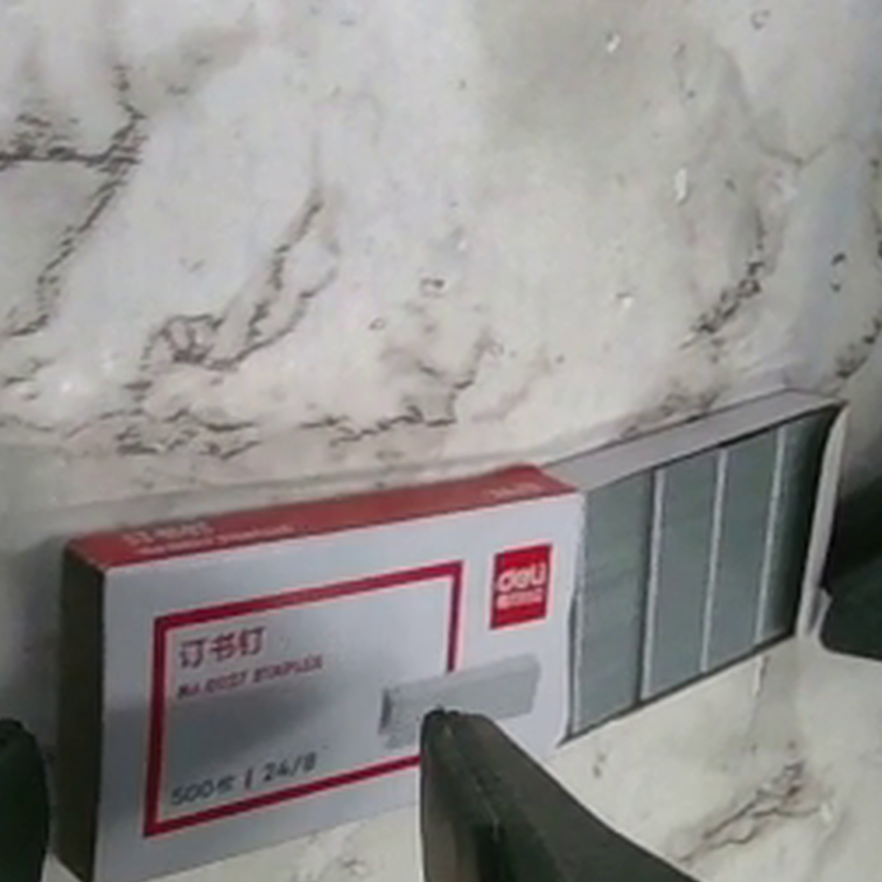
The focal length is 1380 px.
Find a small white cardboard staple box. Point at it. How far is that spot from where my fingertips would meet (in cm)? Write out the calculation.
Where the fingertips would meet: pixel (226, 742), depth: about 14.9 cm
Small white cardboard staple box: pixel (260, 656), depth: about 15.3 cm
Ahead = object depth - fingertip depth = 15.3 - 14.9 = 0.4 cm
Right of the fingertips: about 0.4 cm
Down from the fingertips: about -0.9 cm
Total distance = sqrt(ahead^2 + right^2 + down^2) = sqrt(0.4^2 + 0.4^2 + (-0.9)^2) = 1.1 cm
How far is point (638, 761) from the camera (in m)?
0.219
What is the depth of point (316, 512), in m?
0.159
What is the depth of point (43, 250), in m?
0.134
